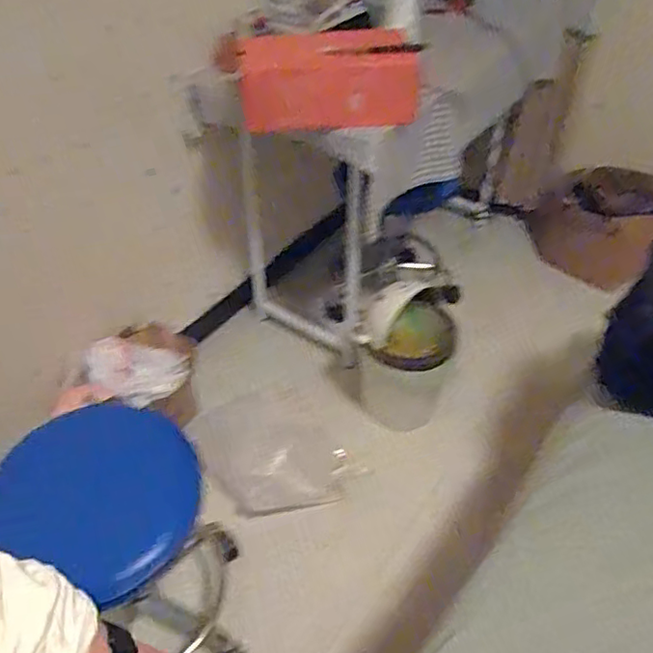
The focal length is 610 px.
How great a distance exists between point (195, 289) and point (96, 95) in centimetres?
65.1

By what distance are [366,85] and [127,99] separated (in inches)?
19.26

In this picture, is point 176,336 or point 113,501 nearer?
point 113,501

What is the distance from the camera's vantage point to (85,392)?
4.472 feet

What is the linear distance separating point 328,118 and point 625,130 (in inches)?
51.25

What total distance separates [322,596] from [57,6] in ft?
4.063

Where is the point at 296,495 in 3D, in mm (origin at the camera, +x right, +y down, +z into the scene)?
(-72, 402, 1455)

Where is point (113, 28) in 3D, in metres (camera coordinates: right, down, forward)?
(-0.385, -0.537, 1.083)

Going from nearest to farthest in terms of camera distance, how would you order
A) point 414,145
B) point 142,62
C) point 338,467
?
point 142,62, point 414,145, point 338,467

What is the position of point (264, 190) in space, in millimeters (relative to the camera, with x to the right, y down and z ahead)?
(-166, -363, 1620)

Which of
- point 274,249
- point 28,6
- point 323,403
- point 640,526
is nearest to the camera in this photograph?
point 640,526

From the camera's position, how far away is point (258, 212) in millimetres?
1708

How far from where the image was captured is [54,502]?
0.894 meters

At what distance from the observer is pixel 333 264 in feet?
6.462

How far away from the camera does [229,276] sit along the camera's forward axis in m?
1.837

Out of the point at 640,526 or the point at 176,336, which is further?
the point at 176,336

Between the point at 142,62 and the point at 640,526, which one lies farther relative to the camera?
the point at 142,62

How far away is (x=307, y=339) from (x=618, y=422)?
1.023 meters

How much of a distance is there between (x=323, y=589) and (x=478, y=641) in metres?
0.649

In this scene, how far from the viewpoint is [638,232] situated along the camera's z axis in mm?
1991

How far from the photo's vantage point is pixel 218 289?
5.980 feet

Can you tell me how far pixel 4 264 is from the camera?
3.869 feet

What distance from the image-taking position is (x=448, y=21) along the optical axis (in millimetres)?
1818
